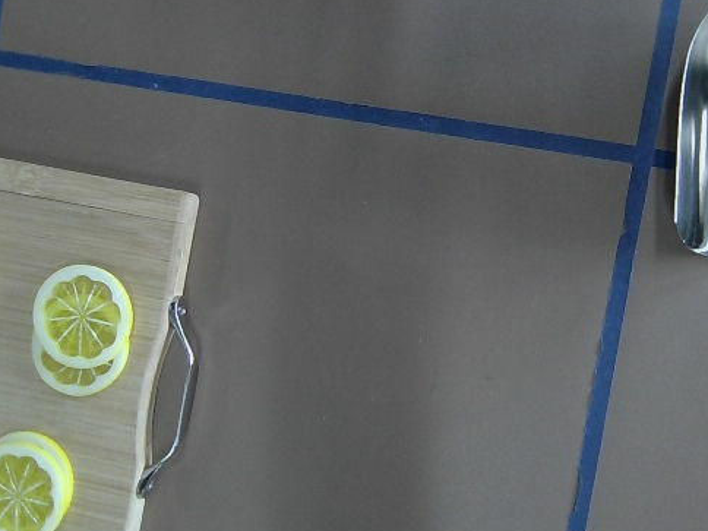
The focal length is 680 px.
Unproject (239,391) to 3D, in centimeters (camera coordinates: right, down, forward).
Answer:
(-6.8, 7.4, 40.9)

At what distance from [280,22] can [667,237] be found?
256mm

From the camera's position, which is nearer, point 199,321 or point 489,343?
point 489,343

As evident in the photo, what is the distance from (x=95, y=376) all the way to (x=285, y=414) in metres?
0.111

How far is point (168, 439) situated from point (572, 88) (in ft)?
1.024

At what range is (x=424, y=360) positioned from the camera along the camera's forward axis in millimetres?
390

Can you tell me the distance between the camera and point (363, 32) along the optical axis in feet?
1.288

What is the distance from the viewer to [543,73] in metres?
0.376

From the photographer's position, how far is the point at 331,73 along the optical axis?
0.396 meters

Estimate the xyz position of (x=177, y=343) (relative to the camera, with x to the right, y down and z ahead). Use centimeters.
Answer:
(-10.4, 4.6, 40.9)

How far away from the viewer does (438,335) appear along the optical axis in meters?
0.389

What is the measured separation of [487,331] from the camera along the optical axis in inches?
15.12

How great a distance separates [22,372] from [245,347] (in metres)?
0.130

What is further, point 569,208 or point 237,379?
point 237,379

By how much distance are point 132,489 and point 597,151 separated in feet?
1.082

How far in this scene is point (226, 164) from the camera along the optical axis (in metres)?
0.408

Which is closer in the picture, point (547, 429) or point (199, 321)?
point (547, 429)

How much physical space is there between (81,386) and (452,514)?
0.226 m

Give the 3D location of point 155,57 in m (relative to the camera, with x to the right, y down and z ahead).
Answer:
(-0.120, -0.126, 0.414)

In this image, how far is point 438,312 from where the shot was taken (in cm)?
38.9

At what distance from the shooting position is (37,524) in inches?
15.91
